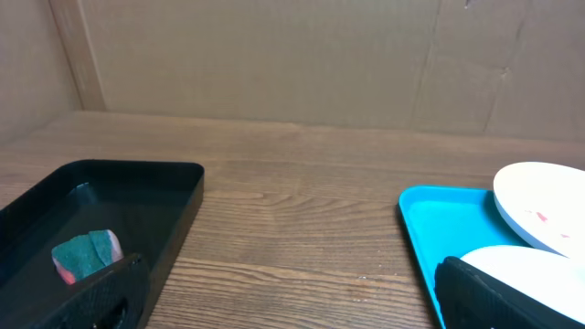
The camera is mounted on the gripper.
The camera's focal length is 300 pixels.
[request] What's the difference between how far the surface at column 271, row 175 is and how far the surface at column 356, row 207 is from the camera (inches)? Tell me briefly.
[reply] Approximately 2.6 in.
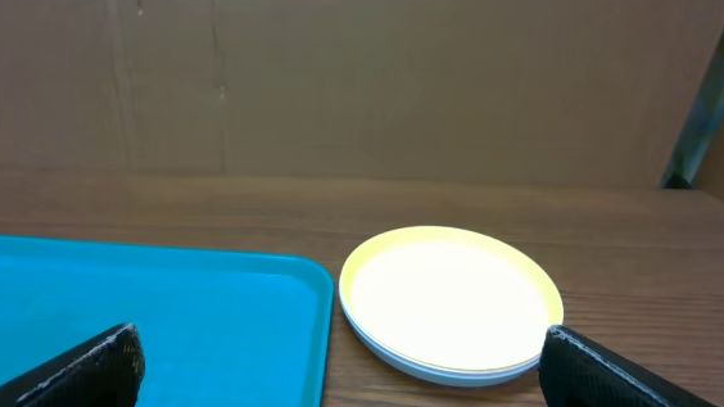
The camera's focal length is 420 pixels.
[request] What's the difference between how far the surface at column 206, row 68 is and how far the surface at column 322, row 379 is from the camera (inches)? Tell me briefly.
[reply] Approximately 10.9 in.
